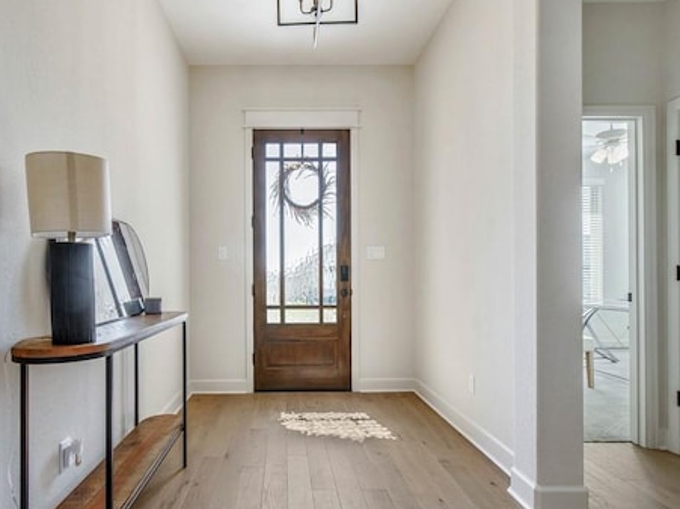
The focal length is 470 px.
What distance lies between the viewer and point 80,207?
51.6 inches

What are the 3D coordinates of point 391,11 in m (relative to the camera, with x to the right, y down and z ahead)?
(0.35, -1.74, 3.49)

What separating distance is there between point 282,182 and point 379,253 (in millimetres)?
1076

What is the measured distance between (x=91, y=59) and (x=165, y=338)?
1835 millimetres

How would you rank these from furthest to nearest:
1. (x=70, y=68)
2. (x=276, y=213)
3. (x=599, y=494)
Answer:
(x=276, y=213) → (x=599, y=494) → (x=70, y=68)

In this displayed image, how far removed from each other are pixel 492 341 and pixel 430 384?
1263 millimetres

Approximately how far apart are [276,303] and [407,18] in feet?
8.19

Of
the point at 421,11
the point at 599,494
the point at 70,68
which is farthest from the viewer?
the point at 421,11

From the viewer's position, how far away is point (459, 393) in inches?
126

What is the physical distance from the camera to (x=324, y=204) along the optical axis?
4.24 m

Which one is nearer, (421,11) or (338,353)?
(421,11)

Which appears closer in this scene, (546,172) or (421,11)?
(546,172)

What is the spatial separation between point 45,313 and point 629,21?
3584 mm

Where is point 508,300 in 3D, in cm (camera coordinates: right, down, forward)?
(86, 24, 248)

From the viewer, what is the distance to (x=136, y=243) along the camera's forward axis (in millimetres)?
2486

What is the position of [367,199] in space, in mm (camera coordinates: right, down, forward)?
(231, -485, 4259)

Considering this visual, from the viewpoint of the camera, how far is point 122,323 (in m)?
1.94

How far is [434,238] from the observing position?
3.74 m

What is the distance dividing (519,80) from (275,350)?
2875 mm

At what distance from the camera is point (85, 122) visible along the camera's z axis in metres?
1.98

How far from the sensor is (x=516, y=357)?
2265 millimetres

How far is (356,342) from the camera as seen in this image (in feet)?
13.8

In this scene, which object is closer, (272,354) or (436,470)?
(436,470)
